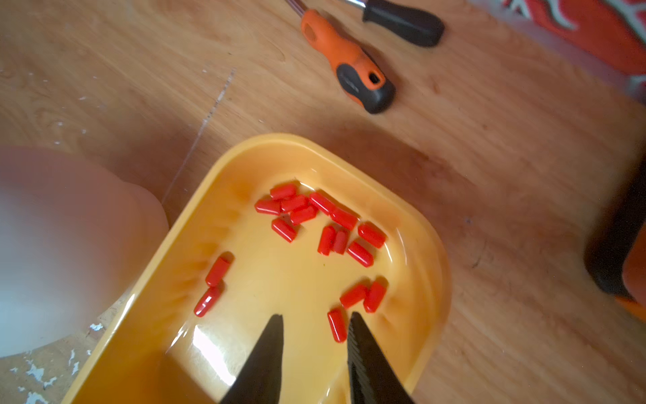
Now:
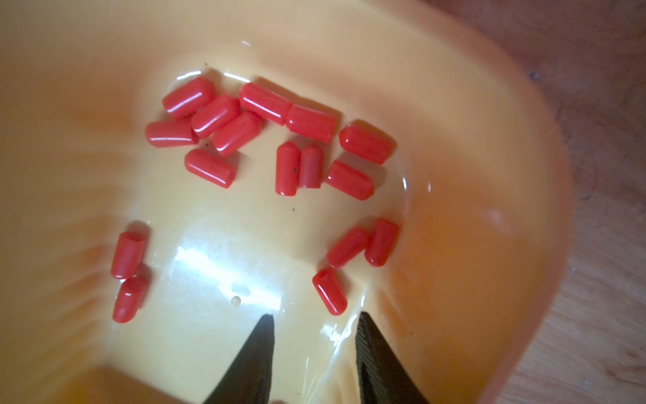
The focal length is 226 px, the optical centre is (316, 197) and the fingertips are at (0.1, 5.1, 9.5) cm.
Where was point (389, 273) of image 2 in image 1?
[378, 319]
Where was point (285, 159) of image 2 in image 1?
[326, 234]
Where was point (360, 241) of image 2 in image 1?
[361, 293]
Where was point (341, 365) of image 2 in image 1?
[337, 387]
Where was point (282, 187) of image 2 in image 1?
[321, 249]
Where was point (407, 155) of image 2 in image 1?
[394, 246]
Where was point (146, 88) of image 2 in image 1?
[263, 183]
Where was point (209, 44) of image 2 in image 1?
[298, 169]
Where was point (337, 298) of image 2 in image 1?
[341, 330]
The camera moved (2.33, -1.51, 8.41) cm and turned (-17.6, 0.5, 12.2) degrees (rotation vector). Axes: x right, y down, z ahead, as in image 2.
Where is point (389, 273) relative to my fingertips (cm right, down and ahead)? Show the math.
Same point in image 1: (378, 319)
Lens distortion: small, but non-square pixels can throw off triangulation
Estimated depth ~ 11.8 cm
Right of the camera ~ 3.9 cm
Down from the camera ~ 3.7 cm
Offset = (right, down, depth) - fingertips = (3.9, 3.7, 11.8) - (0.1, 5.1, 9.5) = (3.8, -1.4, 2.3) cm
Would closing now pinch that exact spot? no
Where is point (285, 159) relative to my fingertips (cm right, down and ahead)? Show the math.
Same point in image 1: (326, 234)
Lens distortion: small
Without the rotation = (326, 234) rotated by (17.6, -0.5, -12.2) degrees = (324, 162)
Parallax in x = 324 - 285 = 39 px
Pixels from centre = 324 - 316 = 8 px
Depth = (focal length * move right - pixels from centre * move ahead) / parallax = (226 * 2.33 - 8 * 8.41) / 39 = (526.58 - 67.28) / 39 = 459.3 / 39 = 11.8 cm
Right of the camera ~ -1.6 cm
Down from the camera ~ -1.8 cm
Offset = (right, down, depth) - fingertips = (-1.6, -1.8, 11.8) - (0.1, 5.1, 9.5) = (-1.7, -6.9, 2.3) cm
Would closing now pinch that exact spot? no
